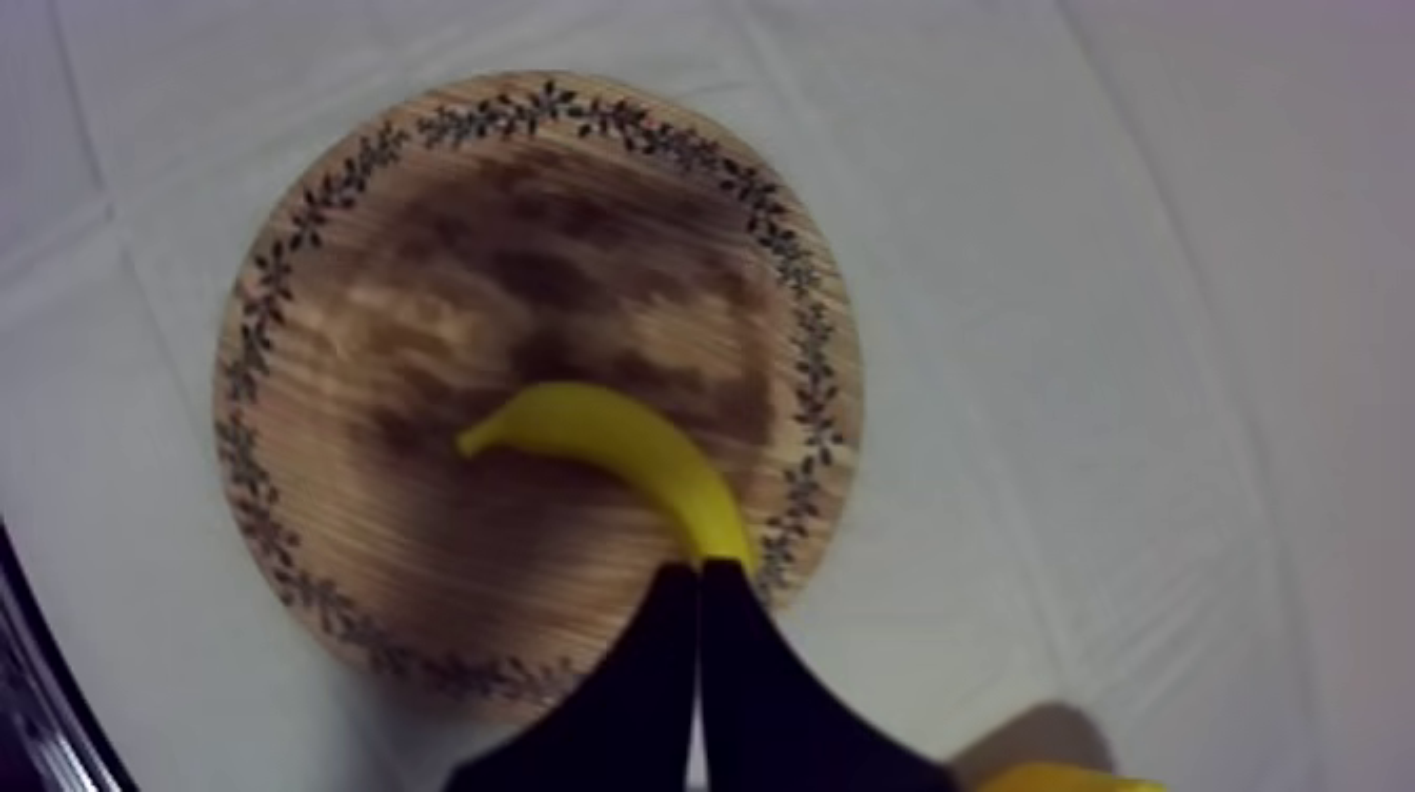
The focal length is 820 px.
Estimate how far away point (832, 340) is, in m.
0.39
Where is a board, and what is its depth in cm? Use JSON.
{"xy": [401, 359], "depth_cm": 34.7}
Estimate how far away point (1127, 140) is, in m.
0.44
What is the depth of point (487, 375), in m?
0.36
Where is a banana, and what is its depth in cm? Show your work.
Pixel: (620, 447)
Endpoints: (503, 405), (742, 520)
Span in the image = √((742 − 503)² + (520 − 405)²) = 265 px
Physical span ≈ 11.3 cm
Distance from the camera = focal length × physical span ÷ span in the image = 820 × 11.3 ÷ 265 = 35.0 cm
